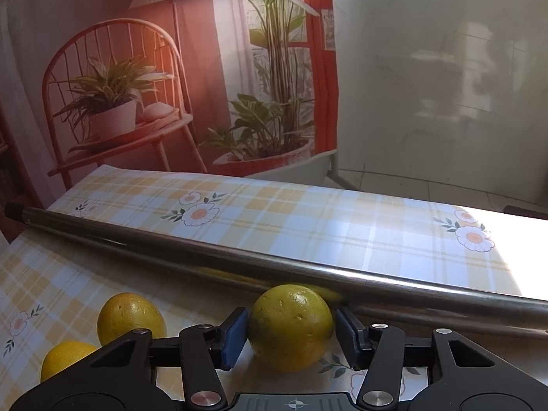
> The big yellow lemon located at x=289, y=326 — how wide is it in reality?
3.7 centimetres
